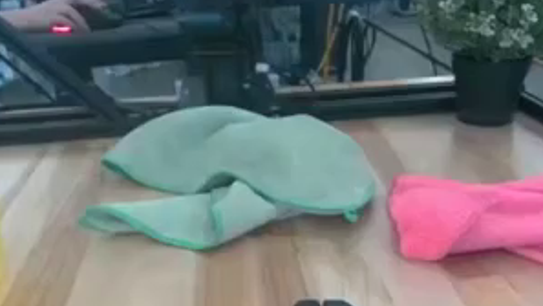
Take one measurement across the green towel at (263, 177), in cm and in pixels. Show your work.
Physical span: about 24.0 cm
Edge pixels: (127, 177), (372, 177)
Span in pixels = 372 - 127 = 245 px
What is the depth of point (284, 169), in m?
0.524
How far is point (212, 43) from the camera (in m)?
0.699
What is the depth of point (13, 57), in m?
0.718
